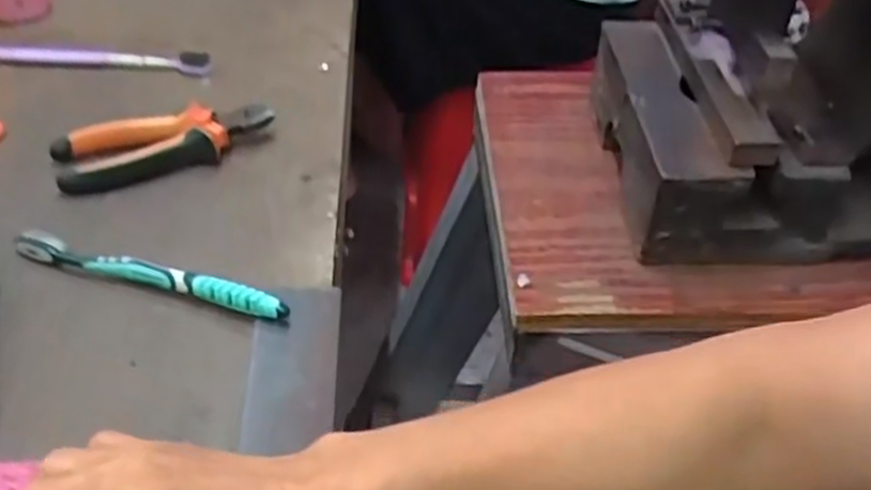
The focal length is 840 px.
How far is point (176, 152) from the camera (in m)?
0.600
